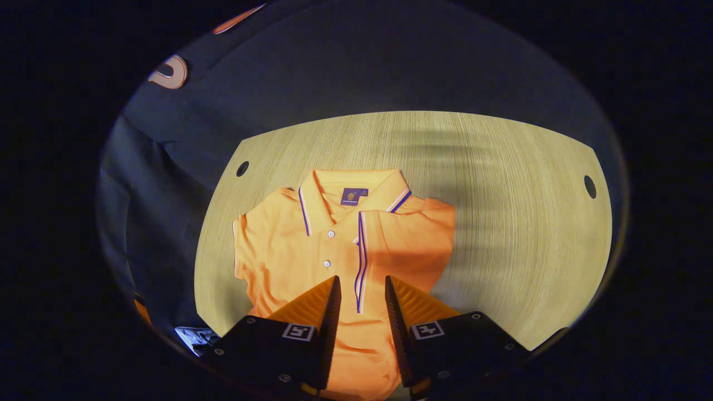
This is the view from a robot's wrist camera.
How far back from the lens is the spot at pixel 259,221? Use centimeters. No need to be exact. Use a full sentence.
Along the camera's viewing axis, the spot at pixel 259,221 is 31cm out.
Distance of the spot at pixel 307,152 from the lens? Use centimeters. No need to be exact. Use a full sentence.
In this image, the depth of the spot at pixel 307,152 is roughly 34cm.
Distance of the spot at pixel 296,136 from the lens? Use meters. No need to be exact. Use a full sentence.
The spot at pixel 296,136 lies at roughly 0.38m from the camera.
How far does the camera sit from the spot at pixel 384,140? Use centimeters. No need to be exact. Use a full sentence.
The camera is separated from the spot at pixel 384,140 by 28cm.
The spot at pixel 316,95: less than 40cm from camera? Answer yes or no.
Yes
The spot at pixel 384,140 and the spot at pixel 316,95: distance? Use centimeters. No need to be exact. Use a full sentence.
In the real scene, the spot at pixel 384,140 and the spot at pixel 316,95 are separated by 17cm, point to point.
